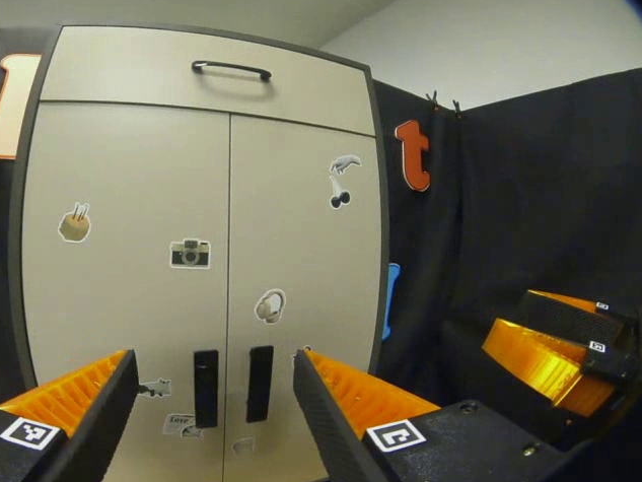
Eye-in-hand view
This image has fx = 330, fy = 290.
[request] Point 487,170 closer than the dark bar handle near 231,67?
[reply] No
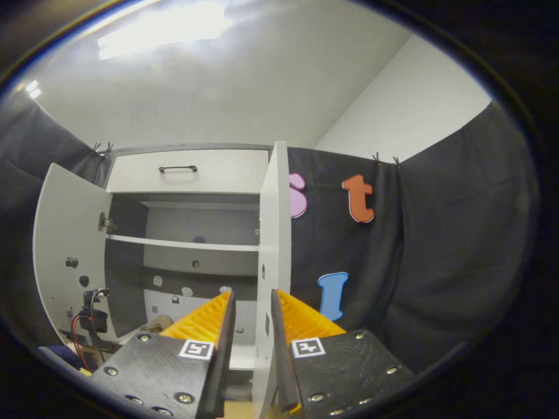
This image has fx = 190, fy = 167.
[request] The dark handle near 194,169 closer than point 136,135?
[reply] Yes
